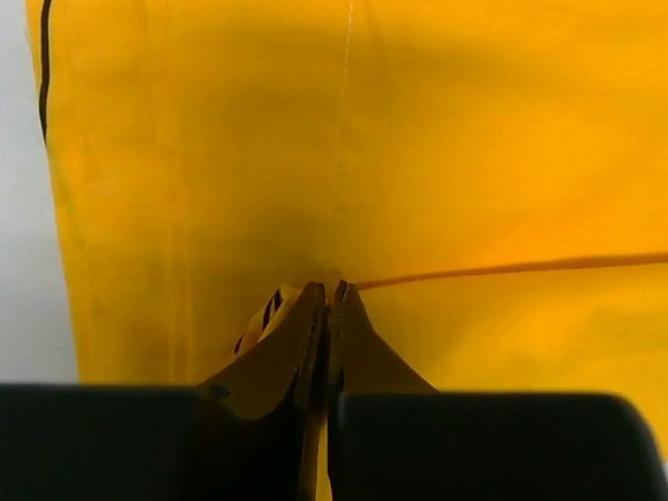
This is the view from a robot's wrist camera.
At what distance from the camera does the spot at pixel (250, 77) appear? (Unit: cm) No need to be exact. ~14 centimeters.
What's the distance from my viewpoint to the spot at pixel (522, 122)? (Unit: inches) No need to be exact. ~6 inches.
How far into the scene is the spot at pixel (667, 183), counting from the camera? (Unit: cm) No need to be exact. ~15 centimeters.
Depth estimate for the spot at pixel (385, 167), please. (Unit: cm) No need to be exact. ~15 centimeters.
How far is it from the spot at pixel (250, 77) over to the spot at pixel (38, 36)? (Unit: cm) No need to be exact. ~5 centimeters.
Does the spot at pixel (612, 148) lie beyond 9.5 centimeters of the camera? Yep.
